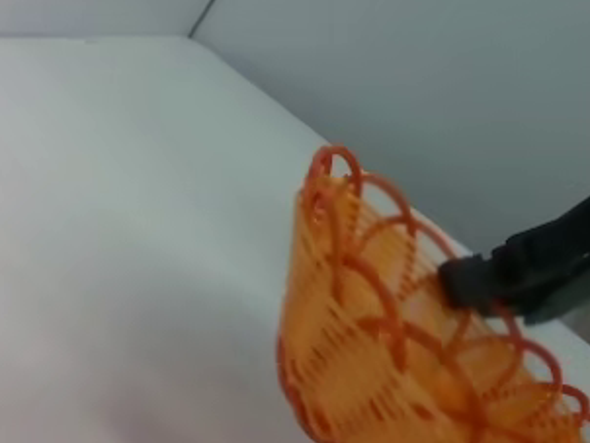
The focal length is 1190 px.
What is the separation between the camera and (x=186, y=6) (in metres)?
0.848

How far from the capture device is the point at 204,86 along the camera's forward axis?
804mm

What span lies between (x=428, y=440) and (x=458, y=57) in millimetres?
516

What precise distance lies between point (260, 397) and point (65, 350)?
94 mm

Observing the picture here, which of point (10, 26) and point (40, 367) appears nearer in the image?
point (40, 367)

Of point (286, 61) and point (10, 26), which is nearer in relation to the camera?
point (10, 26)

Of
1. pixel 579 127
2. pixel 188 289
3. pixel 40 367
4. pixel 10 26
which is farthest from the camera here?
pixel 579 127

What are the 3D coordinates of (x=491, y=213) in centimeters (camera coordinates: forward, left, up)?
(86.6, -14.4, 0.6)

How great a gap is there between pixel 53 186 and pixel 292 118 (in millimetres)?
322

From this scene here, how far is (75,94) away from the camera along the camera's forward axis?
66.9cm

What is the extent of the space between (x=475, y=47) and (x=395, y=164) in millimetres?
107

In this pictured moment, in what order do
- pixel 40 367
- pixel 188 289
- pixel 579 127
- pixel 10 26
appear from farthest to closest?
pixel 579 127 > pixel 10 26 > pixel 188 289 > pixel 40 367

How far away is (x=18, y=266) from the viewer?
19.36 inches

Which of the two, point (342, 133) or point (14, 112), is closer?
point (14, 112)

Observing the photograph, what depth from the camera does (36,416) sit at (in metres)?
0.420

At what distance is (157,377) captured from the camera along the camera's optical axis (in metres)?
0.482

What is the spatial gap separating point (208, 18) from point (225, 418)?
45.9 centimetres

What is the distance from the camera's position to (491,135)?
0.848 meters

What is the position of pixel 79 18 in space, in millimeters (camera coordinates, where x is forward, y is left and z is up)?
(734, 133, 126)

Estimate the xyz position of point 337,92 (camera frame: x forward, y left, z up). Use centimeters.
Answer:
(87.2, -3.1, 9.5)

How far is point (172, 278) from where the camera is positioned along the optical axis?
55.7 cm

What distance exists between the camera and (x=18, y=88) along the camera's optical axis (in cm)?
63.0

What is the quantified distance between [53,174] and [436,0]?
0.358 meters
